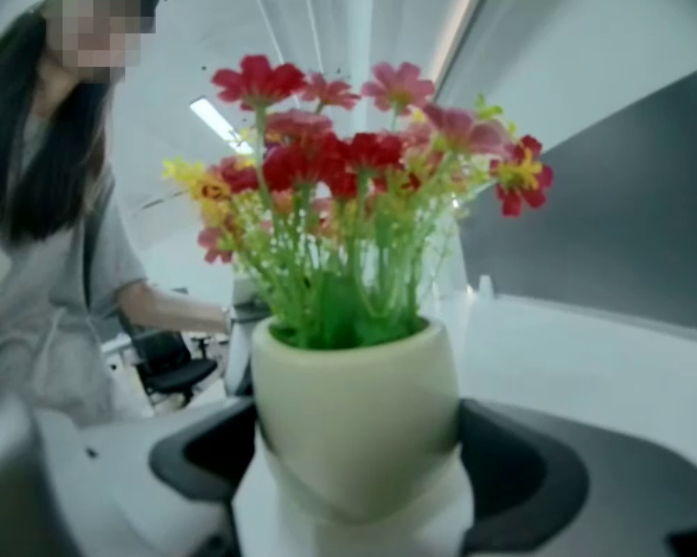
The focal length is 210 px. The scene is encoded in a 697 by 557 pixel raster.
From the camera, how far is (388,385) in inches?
2.60

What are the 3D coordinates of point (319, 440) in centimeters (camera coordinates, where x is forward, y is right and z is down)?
(6.7, -1.1, 6.2)

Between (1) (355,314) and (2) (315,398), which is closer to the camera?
(2) (315,398)

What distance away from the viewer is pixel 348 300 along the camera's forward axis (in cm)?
9.2

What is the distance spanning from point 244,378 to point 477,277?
0.58m

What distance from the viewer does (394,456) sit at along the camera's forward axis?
6.5 cm

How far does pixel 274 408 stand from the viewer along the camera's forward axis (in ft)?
0.25

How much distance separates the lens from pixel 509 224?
35.5 cm

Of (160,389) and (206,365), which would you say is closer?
(160,389)

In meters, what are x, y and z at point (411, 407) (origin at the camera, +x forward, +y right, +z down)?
(0.068, 0.024, 0.048)

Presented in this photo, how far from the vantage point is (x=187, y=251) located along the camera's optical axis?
3618 millimetres

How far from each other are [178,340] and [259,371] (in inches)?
89.31

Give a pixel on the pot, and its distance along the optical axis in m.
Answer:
(358, 411), 0.064 m

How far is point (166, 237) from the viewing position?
3.56 m

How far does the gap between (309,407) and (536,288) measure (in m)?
0.45

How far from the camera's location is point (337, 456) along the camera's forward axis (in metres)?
0.07

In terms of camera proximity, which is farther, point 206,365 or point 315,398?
point 206,365

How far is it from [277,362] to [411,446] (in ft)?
0.21
